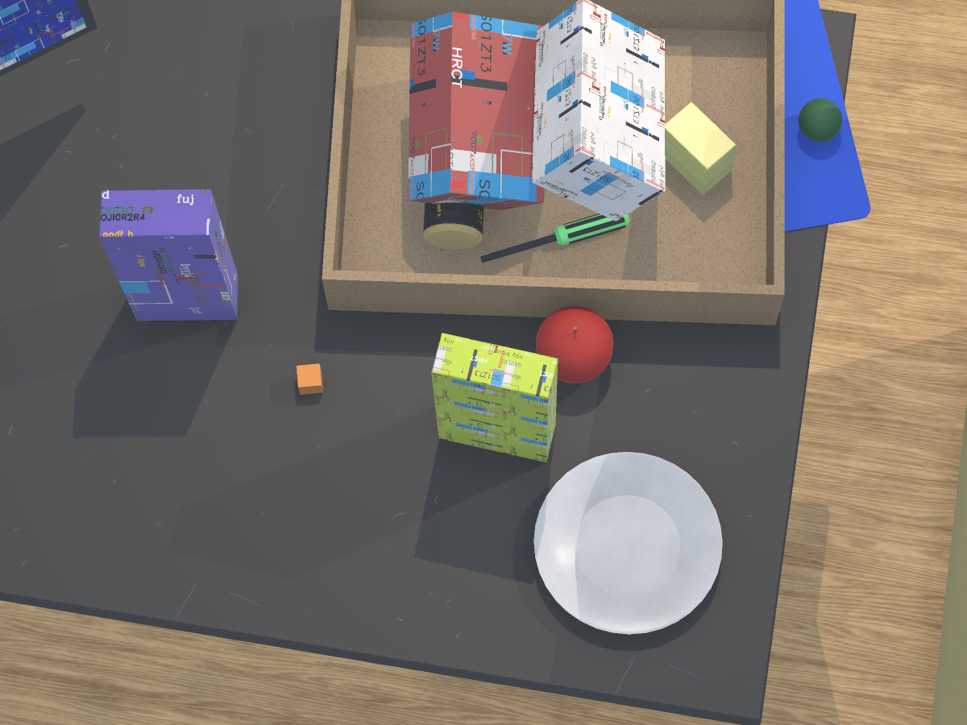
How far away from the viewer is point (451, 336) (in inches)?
74.87

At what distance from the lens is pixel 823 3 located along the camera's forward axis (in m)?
3.04

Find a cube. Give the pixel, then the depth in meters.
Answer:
(309, 379), 2.058 meters

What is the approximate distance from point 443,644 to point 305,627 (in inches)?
4.72

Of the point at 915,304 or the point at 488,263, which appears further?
the point at 915,304

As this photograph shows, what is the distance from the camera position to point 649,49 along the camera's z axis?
2.06 m

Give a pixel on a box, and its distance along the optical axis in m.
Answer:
[472,111], 2.027 m

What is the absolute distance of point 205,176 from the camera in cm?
214.7

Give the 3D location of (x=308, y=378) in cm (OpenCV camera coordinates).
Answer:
(-15.4, 1.4, 205.8)

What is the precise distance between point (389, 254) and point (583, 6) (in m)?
0.29

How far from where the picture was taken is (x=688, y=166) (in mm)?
2104

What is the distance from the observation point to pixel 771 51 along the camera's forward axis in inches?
83.59

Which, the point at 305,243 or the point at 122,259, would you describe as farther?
the point at 305,243

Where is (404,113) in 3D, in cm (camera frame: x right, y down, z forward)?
(-7.3, -23.0, 216.0)

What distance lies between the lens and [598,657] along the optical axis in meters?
1.99

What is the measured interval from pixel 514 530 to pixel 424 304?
0.714ft

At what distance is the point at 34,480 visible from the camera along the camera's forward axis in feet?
6.73

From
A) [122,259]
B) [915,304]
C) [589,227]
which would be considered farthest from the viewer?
[915,304]

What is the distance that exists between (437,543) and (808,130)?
0.51 metres
